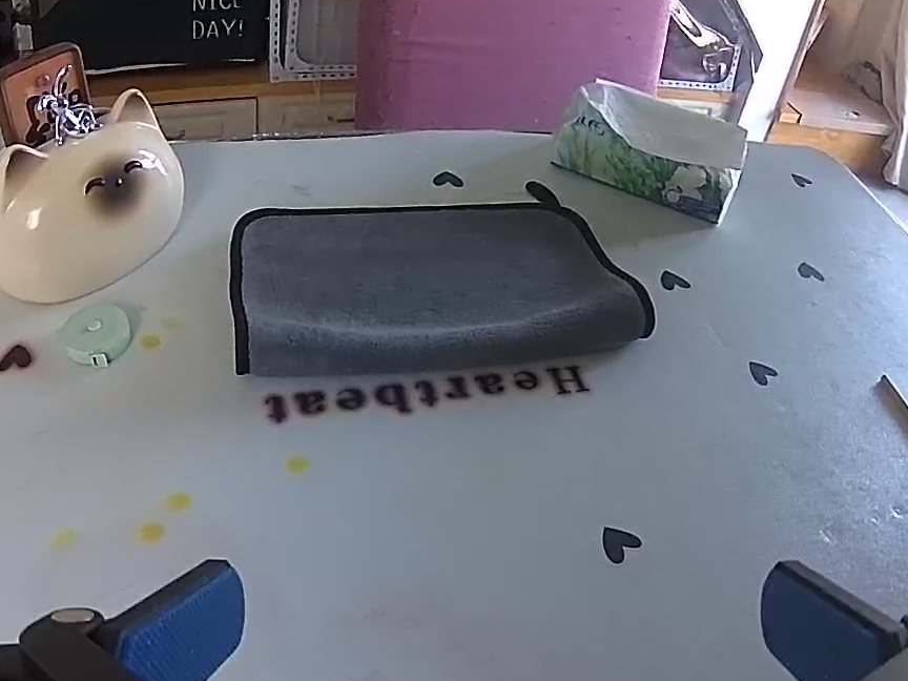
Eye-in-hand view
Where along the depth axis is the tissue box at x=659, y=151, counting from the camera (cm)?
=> It's 69 centimetres away.
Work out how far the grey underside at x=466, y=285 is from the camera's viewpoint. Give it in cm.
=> I'd estimate 59 centimetres.
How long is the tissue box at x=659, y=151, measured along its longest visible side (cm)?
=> 18 centimetres end to end.
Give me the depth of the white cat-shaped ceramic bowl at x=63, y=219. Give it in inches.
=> The depth is 19 inches.
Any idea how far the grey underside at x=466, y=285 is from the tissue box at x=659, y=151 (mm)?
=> The distance is about 243 millimetres.
